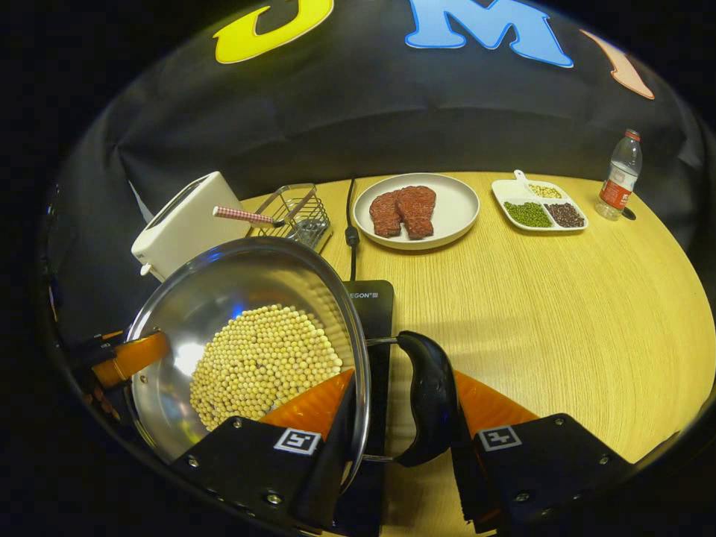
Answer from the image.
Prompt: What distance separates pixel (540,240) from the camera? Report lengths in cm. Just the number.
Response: 28.6

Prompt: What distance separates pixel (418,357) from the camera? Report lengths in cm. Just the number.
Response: 11.2

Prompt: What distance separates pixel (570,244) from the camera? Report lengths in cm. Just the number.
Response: 26.0

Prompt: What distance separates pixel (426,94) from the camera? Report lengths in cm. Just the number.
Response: 32.7

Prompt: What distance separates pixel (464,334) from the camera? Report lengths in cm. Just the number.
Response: 23.7

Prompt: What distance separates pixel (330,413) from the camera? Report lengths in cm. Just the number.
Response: 8.7

